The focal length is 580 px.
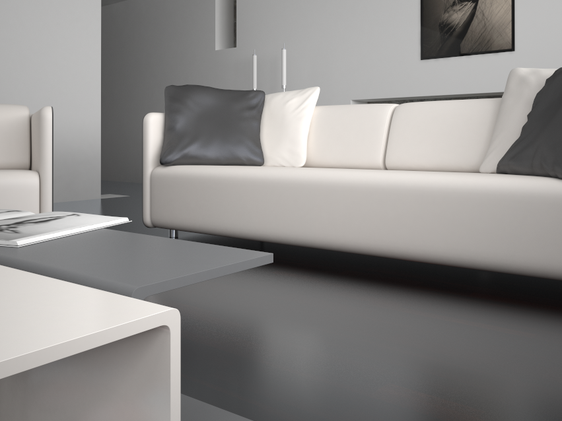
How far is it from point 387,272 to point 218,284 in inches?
25.8

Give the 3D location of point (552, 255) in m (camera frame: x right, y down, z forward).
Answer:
(0.87, 0.14, 1.89)

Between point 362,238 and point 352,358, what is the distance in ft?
3.06

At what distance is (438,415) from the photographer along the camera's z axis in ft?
3.70

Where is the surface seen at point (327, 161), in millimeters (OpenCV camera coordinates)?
(244, -253, 3017)

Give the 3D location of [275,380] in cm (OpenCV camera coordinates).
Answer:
(-1, 36, 129)

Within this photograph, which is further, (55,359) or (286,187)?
(286,187)

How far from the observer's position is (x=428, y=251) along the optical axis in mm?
2139

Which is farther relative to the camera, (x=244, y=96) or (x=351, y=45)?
(x=351, y=45)

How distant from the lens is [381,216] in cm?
224

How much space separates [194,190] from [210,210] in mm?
138

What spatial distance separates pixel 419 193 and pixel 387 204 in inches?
5.5

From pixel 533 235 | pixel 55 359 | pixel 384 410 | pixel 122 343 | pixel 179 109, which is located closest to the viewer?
pixel 55 359

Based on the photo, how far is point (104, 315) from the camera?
662mm

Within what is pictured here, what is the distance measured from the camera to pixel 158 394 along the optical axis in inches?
27.9

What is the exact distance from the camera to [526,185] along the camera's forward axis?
6.29 ft

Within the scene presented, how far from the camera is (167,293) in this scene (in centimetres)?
198

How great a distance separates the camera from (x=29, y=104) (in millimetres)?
4580

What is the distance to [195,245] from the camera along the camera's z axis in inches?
42.6

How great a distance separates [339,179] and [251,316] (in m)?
0.81

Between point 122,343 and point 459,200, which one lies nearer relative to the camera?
point 122,343

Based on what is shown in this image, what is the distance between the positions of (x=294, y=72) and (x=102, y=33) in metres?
3.26

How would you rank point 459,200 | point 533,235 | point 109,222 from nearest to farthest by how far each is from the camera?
point 109,222, point 533,235, point 459,200
